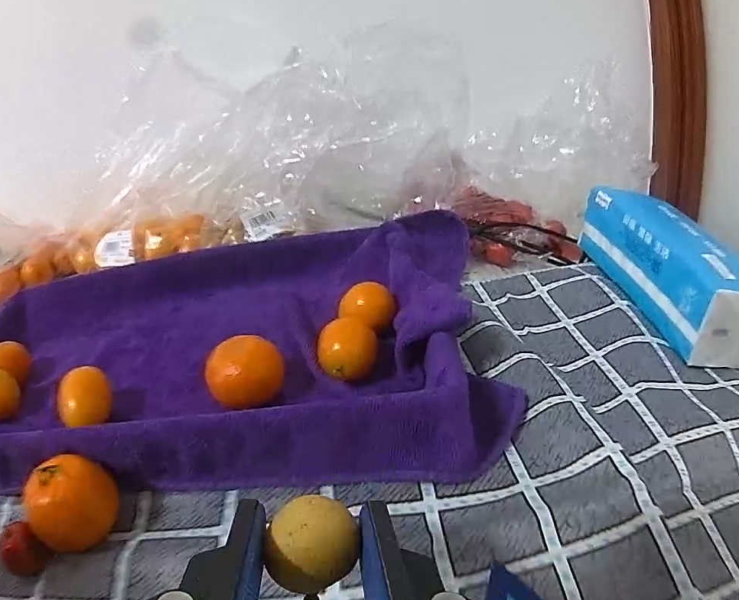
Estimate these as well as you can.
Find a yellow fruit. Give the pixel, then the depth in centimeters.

<311, 541>, 9.7 cm

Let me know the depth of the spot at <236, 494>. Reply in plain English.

The estimated depth of the spot at <236, 494> from the camera is 18.5 cm.

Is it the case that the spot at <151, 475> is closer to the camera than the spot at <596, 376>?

Yep

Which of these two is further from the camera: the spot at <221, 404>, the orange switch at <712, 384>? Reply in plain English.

The camera can't see the orange switch from here.

